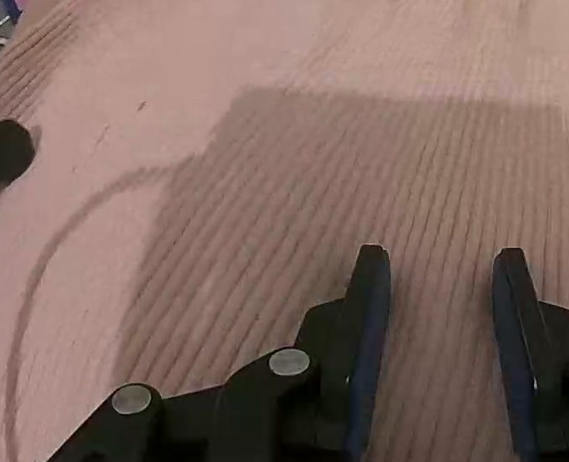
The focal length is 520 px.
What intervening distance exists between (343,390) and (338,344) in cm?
1.2

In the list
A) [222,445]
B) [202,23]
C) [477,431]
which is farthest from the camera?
[202,23]

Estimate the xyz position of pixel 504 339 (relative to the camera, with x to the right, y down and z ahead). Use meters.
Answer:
(0.041, 0.022, 0.095)

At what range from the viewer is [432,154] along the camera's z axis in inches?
5.70

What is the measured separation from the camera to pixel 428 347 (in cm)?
11.0

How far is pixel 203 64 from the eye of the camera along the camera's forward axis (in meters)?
0.184

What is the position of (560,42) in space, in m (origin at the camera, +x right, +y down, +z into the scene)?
(0.106, -0.073, 0.174)

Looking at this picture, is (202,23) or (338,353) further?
(202,23)

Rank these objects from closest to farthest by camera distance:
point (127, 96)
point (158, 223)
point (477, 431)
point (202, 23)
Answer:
point (477, 431) → point (158, 223) → point (127, 96) → point (202, 23)

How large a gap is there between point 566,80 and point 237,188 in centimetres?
11.9

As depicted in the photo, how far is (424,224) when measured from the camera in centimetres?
13.1

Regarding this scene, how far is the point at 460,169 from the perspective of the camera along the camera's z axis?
0.140 m

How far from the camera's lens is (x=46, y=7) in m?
0.204

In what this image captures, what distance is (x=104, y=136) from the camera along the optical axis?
0.166 m

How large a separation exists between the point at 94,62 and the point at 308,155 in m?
0.102

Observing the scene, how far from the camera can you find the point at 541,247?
120 mm

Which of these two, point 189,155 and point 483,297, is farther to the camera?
point 189,155

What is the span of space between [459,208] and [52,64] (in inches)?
6.34

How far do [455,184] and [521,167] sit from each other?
0.069 feet

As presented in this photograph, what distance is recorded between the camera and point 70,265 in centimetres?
13.8

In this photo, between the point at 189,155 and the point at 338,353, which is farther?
the point at 189,155

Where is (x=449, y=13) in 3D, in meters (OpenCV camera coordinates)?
(0.065, -0.088, 0.192)

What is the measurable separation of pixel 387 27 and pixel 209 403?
0.158 metres
